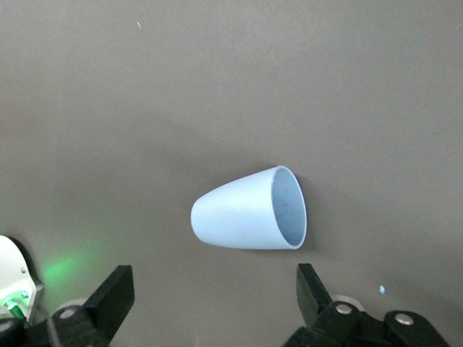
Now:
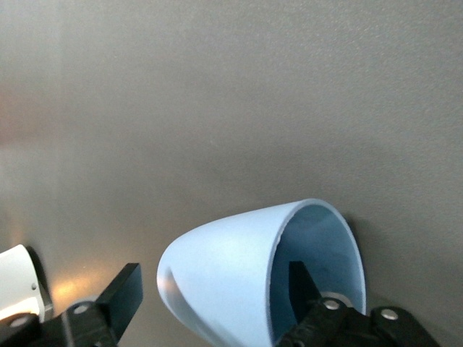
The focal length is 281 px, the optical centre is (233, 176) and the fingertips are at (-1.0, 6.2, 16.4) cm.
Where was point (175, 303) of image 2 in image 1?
[211, 238]
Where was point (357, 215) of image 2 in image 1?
[301, 175]
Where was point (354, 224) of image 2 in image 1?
[299, 180]
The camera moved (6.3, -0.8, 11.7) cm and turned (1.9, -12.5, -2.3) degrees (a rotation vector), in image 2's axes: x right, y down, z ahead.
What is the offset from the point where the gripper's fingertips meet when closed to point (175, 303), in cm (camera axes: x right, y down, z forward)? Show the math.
Same point in image 1: (211, 238)
Lens distortion: small
Corrected for the turn = (211, 238) rotated by (-1.9, 12.5, 2.3) degrees = (270, 249)
Shift in x = 270 - 175 = 95 px
Pixels from centre = 270 - 233 = 37 px
Depth = (focal length * move right - pixels from centre * move ahead) / shift = (281 * 6.3 - 37 * 11.7) / 95 = (1770.3 - 432.9) / 95 = 1337.4 / 95 = 14.1 cm
Right of the camera = (x - centre x) * depth / focal length = (175 - 233) * 14.1 / 281 = -2.9 cm
Down from the camera = (y - centre y) * depth / focal length = (303 - 176) * 14.1 / 281 = 6.4 cm
From the fingertips = (right, down, depth) - fingertips = (-2.9, 6.4, 14.1) - (-1.0, 6.2, 16.4) = (-1.9, 0.2, -2.3) cm
Is that point where the fingertips would close? yes
